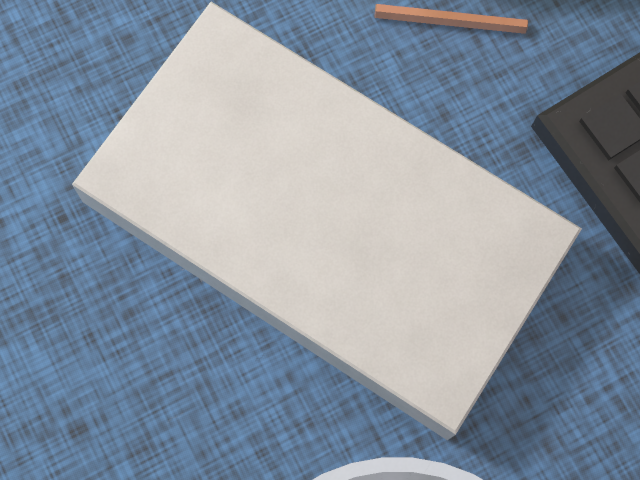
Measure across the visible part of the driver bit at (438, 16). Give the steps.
Actual span ≈ 5.2 cm
Edge pixels: (375, 10), (527, 26)
Span in pixels = √((527 - 375)² + (26 - 10)²) = 153 px
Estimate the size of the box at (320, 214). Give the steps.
Actual span ≈ 14.0 cm
Edge pixels: (135, 101), (516, 335)
Span in pixels = √((516 - 135)² + (335 - 101)²) = 447 px
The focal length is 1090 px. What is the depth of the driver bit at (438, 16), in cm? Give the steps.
Distance = focal length × actual span / span in pixels = 1090 × 5.2 / 153 = 37.0 cm
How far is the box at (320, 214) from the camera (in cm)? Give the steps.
Distance = focal length × actual span / span in pixels = 1090 × 14.0 / 447 = 34.1 cm
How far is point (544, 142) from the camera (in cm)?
36.6
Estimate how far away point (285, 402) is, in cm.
34.4
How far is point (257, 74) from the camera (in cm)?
35.2
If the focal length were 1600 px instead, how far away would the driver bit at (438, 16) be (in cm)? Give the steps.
Distance = focal length × actual span / span in pixels = 1600 × 5.2 / 153 = 54.4 cm
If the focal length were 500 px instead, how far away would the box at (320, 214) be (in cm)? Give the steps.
Distance = focal length × actual span / span in pixels = 500 × 14.0 / 447 = 15.7 cm
